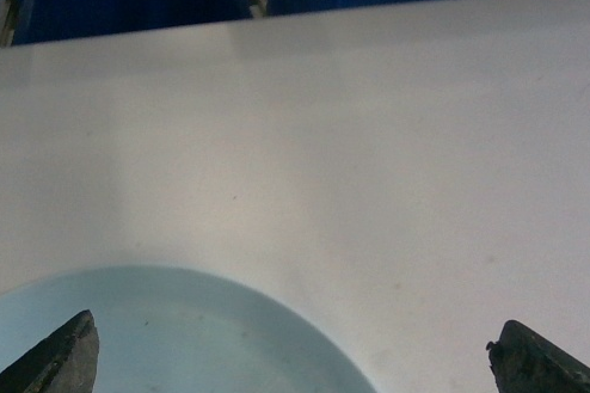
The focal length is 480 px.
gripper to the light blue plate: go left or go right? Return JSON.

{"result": "left"}

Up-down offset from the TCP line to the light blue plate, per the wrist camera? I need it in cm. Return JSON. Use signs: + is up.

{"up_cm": -5.8}

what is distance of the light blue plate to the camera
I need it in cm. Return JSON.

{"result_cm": 16.3}

